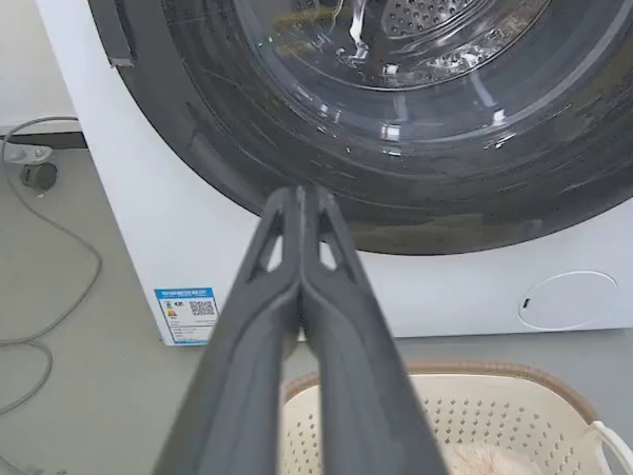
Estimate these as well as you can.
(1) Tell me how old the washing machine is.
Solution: I can't tell its age from the photo.
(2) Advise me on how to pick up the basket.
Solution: Grip it firmly by its rim or handle and keep it upright so that its contents don't fall out.
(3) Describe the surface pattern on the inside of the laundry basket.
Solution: It is dotted with rows of small holes.
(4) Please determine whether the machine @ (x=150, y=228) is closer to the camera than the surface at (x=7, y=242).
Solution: yes
